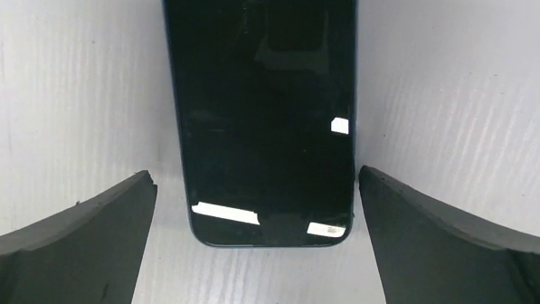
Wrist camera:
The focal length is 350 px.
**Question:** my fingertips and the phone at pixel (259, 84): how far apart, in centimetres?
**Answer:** 4 centimeters.

